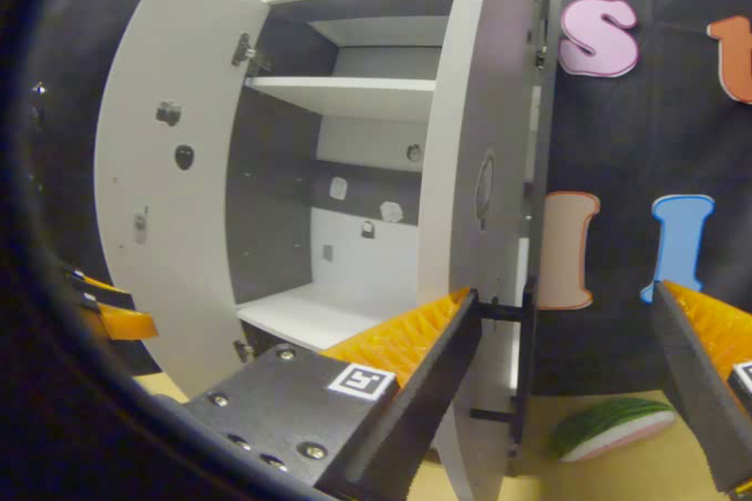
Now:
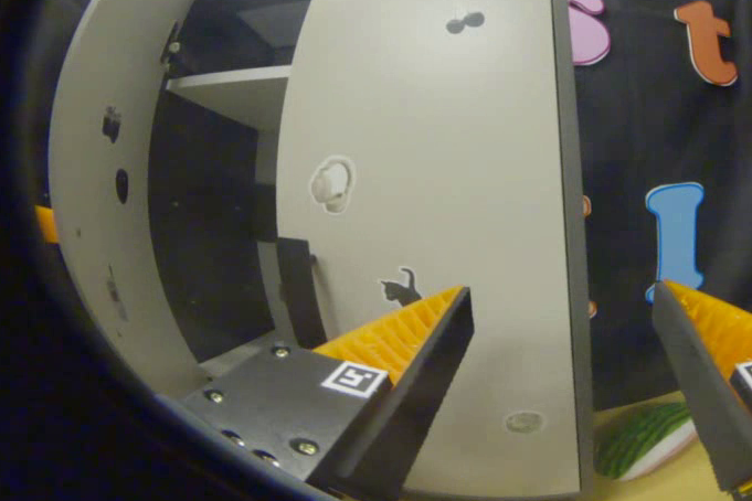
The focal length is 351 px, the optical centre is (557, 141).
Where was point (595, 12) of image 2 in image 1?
[627, 26]
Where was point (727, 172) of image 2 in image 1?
[742, 188]
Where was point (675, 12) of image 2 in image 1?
[708, 28]
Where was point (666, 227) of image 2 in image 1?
[670, 234]
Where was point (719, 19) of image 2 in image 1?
out of view
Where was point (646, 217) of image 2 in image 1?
[650, 223]
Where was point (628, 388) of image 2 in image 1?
[614, 381]
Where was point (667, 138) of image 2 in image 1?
[684, 150]
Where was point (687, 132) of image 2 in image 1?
[705, 146]
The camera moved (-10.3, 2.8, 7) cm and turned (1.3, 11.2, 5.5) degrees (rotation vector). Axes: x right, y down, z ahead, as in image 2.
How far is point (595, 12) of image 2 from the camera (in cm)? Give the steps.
Same point in image 1: (627, 26)
Lens distortion: too large to triangulate
Estimated depth ~ 75.4 cm
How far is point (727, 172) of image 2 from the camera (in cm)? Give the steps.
Same point in image 1: (742, 188)
Lens distortion: too large to triangulate
Estimated depth ~ 77.8 cm
